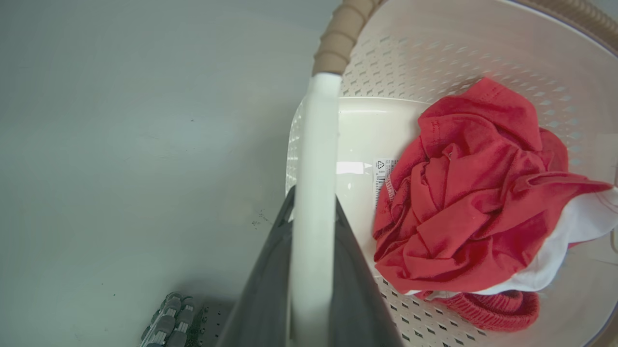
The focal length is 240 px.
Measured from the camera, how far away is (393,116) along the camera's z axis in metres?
0.238

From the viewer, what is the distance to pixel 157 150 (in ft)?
1.009

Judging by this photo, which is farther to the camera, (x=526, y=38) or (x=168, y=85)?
(x=168, y=85)

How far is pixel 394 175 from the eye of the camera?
0.234 meters

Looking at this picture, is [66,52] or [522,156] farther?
[66,52]

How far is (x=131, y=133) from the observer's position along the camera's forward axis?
29.6cm

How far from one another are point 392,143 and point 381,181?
41 millimetres

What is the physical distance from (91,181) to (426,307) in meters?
0.395

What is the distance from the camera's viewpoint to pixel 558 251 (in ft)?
0.576

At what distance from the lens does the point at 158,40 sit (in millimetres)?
303

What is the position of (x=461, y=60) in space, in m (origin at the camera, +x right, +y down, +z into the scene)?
(0.119, -0.096, 0.182)

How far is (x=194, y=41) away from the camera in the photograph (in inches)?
12.38

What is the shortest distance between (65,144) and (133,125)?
0.263 feet

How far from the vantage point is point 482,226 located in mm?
184

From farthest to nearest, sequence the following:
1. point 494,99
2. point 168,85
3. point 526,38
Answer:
point 168,85 → point 494,99 → point 526,38

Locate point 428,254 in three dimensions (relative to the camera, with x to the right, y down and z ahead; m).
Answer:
(0.098, 0.061, 0.195)

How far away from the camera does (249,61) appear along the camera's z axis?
34.5 centimetres

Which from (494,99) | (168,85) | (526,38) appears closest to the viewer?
(526,38)

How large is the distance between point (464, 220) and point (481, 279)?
4.5 centimetres

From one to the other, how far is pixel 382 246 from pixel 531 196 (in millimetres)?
124

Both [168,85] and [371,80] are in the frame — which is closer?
[371,80]

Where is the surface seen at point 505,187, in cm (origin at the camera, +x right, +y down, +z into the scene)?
(15.5, 0.4, 18.2)

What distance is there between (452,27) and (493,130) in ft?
0.325
